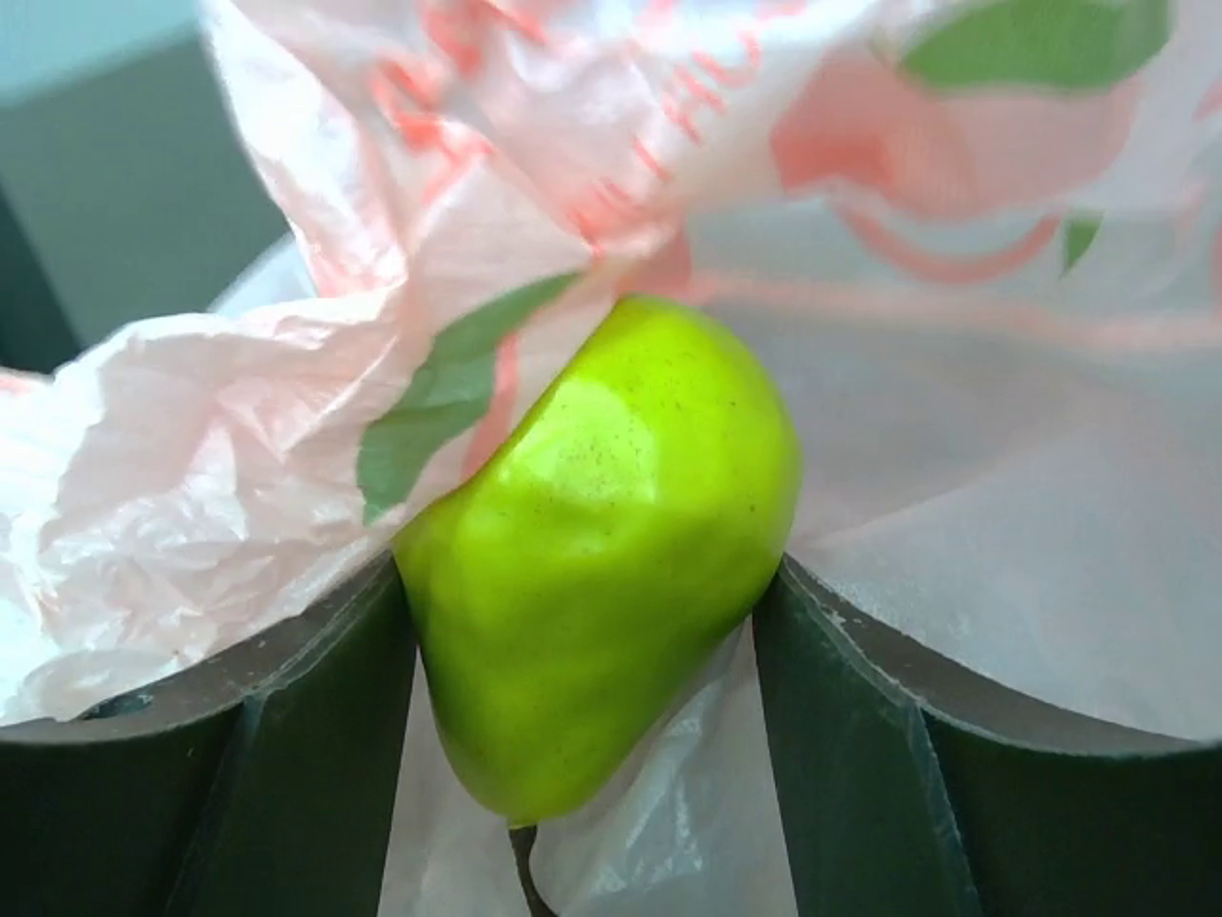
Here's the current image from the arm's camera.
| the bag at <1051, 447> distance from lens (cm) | 22 |
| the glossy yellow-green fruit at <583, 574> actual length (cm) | 8 |
